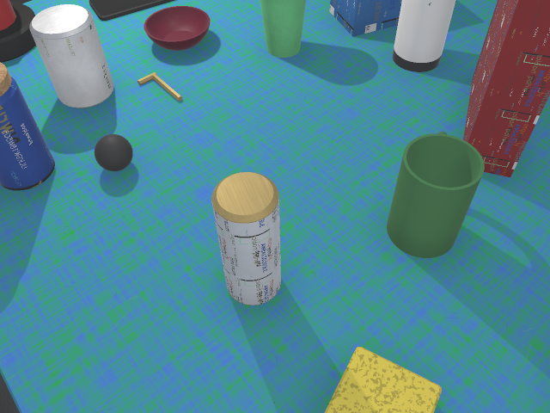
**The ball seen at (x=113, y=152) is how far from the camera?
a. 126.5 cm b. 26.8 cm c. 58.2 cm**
c

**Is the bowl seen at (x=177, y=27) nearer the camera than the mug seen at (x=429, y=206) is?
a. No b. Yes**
a

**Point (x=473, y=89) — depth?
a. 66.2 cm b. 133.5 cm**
a

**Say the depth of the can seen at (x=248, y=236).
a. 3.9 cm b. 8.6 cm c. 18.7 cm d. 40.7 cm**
d

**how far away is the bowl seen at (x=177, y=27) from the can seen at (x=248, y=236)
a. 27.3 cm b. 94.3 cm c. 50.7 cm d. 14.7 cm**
c

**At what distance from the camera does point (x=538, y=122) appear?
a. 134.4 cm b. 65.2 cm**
b

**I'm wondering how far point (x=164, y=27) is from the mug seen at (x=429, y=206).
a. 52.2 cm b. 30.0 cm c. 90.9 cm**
a

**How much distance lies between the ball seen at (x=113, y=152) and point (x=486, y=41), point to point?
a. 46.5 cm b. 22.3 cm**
a

